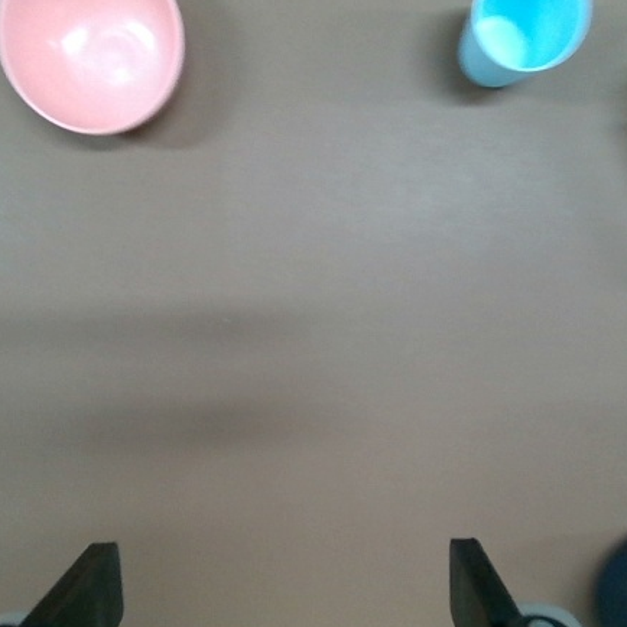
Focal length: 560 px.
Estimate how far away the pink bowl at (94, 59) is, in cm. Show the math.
Physical span ≈ 12.9 cm
Edge pixels: (2, 64), (181, 64)
Span in the image = 181 - 2 = 179 px
Distance from the camera = focal length * physical span / span in the image = 560 * 12.9 / 179 = 40.4 cm
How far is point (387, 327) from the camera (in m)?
0.49
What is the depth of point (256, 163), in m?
0.47
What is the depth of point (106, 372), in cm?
49.8
